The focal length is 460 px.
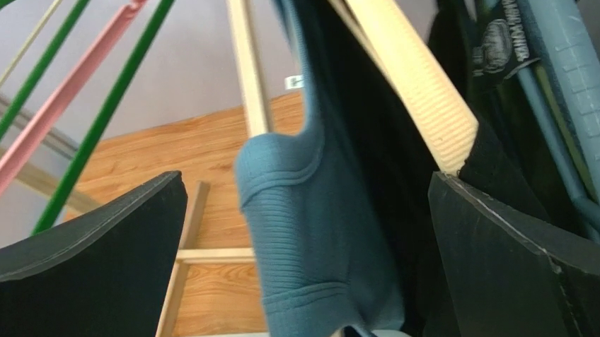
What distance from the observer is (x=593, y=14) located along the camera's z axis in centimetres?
52.8

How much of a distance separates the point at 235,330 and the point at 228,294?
0.178ft

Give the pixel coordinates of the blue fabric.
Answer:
(325, 220)

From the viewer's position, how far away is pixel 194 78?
81.4 centimetres

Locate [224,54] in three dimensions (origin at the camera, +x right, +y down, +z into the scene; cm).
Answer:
(-12.6, -19.2, 75.9)

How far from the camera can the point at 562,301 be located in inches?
2.94

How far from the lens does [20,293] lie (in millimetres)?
70

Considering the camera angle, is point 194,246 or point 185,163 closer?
point 194,246

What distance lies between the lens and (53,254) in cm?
8.6

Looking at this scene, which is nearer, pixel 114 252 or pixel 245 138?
pixel 114 252

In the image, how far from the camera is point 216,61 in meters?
0.774

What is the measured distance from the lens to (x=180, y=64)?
2.576 ft

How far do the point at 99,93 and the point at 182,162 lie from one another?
20.8 centimetres

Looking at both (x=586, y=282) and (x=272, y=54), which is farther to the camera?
(x=272, y=54)

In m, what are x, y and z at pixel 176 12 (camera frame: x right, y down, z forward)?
(-0.188, -0.239, 0.683)

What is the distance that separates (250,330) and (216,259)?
12.0 cm

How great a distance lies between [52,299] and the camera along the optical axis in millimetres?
78

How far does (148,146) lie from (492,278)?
903 mm
